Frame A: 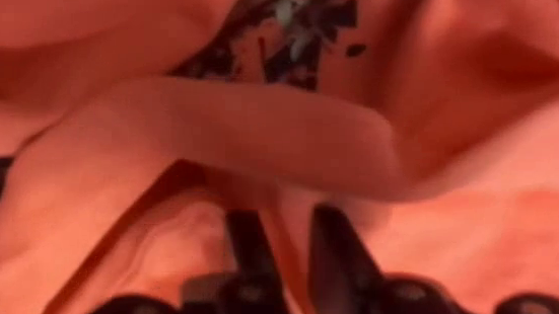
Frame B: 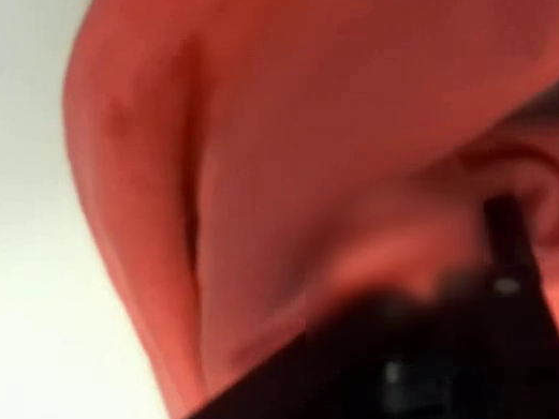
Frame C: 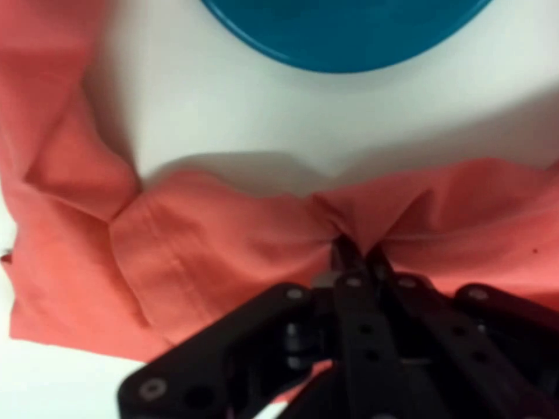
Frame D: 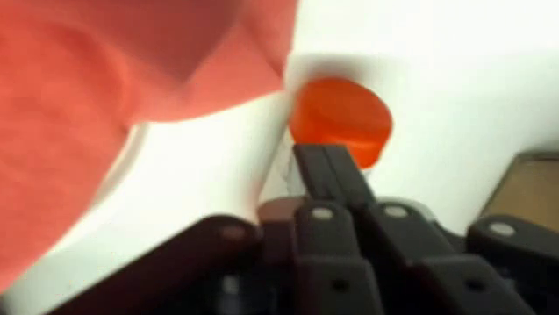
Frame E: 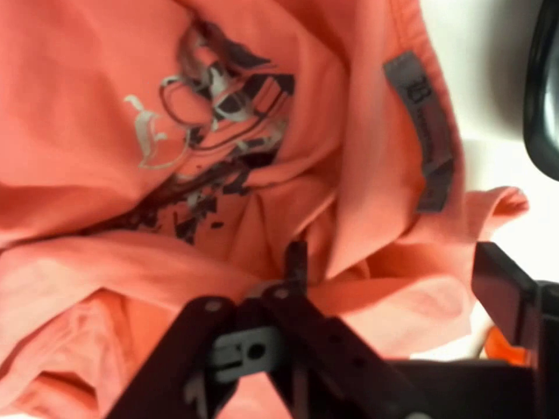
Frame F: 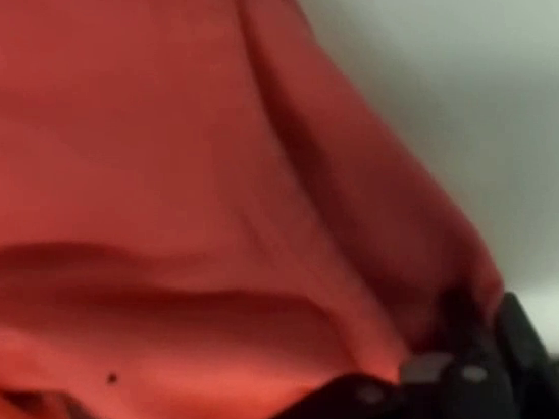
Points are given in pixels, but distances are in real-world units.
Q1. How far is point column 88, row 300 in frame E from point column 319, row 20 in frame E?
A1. 145 millimetres.

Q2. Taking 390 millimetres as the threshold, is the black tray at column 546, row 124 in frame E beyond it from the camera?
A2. Nope.

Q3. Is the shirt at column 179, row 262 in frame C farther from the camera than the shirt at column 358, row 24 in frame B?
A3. Yep.

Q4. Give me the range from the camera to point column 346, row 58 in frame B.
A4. 141 millimetres.

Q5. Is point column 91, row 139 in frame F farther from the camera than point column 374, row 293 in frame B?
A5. Yep.

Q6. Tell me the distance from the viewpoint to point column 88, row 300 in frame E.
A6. 181 millimetres.

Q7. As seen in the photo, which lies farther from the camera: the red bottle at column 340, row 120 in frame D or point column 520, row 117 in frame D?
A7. Point column 520, row 117 in frame D.

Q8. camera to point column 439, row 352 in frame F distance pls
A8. 156 millimetres.

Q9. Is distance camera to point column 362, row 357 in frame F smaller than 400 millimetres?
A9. Yep.

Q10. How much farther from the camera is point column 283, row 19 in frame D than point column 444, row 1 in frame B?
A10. 63 millimetres.

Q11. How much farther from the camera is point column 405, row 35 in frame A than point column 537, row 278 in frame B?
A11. 52 millimetres.

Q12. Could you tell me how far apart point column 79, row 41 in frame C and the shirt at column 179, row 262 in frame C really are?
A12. 90 millimetres.

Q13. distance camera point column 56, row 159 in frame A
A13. 179 millimetres.

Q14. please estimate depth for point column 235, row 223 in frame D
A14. 123 millimetres.

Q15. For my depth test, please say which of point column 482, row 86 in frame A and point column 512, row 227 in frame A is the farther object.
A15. Point column 512, row 227 in frame A.

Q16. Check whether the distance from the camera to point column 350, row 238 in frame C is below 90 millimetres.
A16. Nope.

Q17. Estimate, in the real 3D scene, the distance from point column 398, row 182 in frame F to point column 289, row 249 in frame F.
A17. 26 millimetres.

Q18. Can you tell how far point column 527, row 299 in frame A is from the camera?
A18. 131 millimetres.

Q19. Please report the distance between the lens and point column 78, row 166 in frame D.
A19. 196 millimetres.

